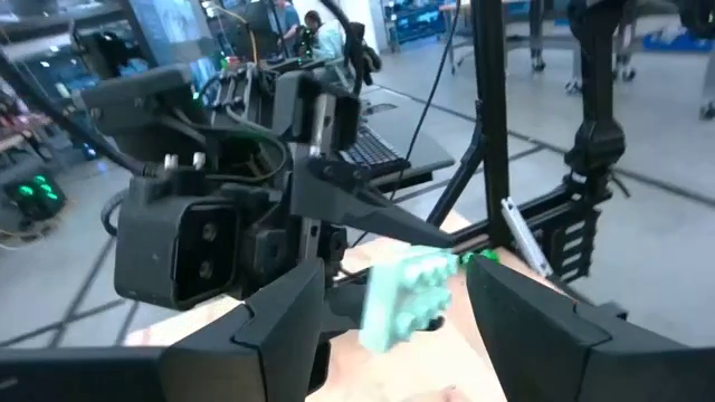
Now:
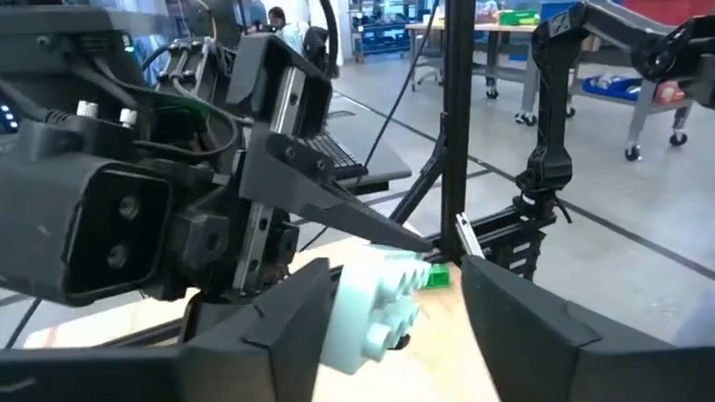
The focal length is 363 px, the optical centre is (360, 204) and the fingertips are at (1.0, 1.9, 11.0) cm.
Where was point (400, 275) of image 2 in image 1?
[417, 274]
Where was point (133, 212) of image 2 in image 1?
[212, 235]
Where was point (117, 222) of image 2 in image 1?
[202, 244]
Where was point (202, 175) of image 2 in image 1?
[261, 197]
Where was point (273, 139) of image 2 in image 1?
[313, 162]
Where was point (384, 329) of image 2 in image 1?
[409, 317]
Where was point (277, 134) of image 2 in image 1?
[316, 158]
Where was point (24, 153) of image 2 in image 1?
[135, 204]
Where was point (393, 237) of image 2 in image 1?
[422, 236]
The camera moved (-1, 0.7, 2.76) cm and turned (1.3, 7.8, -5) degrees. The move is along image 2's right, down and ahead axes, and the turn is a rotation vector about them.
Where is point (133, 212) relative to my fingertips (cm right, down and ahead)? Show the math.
Match in image 1: (212, 235)
Lens distortion: small, but the point shifts too little to triangulate reliably
Depth ≈ 13.4 cm
Right of the camera = (x − centre x) × depth / focal length = (133 − 360) × 13.4 / 363 = -8.4 cm
Down from the camera = (y − centre y) × depth / focal length = (212 − 204) × 13.4 / 363 = 0.3 cm
Offset = (right, down, depth) − fingertips = (-8.4, 0.3, 13.4) − (1.0, 1.9, 11.0) = (-9.4, -1.6, 2.4) cm
Between the fingers? no
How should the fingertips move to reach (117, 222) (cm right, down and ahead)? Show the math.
Match in image 1: (202, 244)
Lens distortion: small, but the point shifts too little to triangulate reliably
Depth ≈ 12.8 cm
Right of the camera = (x − centre x) × depth / focal length = (117 − 360) × 12.8 / 363 = -8.6 cm
Down from the camera = (y − centre y) × depth / focal length = (222 − 204) × 12.8 / 363 = 0.6 cm
Offset = (right, down, depth) − fingertips = (-8.6, 0.6, 12.8) − (1.0, 1.9, 11.0) = (-9.6, -1.3, 1.8) cm
Between the fingers? no
